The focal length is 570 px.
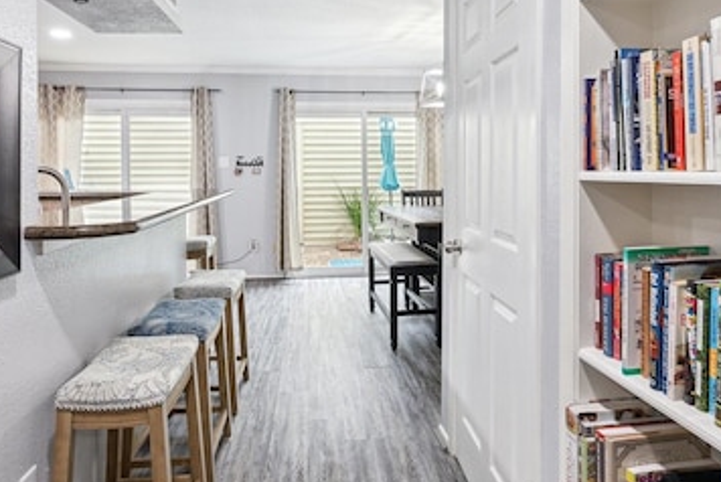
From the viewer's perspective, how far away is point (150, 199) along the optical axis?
10.1 feet

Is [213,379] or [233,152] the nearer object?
[213,379]

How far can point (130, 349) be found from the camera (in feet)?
6.47

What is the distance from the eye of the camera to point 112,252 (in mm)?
2270

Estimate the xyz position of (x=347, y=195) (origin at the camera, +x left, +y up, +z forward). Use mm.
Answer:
(146, 580, 6944)

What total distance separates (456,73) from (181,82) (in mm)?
5002

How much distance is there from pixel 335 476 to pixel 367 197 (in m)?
4.61

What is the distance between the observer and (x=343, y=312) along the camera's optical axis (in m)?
5.24

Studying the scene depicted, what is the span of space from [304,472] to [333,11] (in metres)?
3.19

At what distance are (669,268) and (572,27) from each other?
0.59 meters

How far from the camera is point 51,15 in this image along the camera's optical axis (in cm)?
432

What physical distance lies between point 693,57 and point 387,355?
130 inches

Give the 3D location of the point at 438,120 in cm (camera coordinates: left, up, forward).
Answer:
(-95, 146, 665)

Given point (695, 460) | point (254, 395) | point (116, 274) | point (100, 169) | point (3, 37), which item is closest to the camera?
point (695, 460)

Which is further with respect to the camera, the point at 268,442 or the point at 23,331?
the point at 268,442

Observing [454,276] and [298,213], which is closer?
[454,276]

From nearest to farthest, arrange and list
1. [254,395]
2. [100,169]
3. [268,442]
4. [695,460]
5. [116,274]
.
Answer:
[695,460] < [116,274] < [268,442] < [254,395] < [100,169]

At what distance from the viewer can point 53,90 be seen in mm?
6398

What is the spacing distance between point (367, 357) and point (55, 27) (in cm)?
369

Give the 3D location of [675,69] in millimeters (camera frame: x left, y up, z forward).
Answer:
(-583, 316, 988)

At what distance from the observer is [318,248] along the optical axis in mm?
7058

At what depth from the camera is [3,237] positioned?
147 centimetres

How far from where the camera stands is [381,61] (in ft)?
20.2
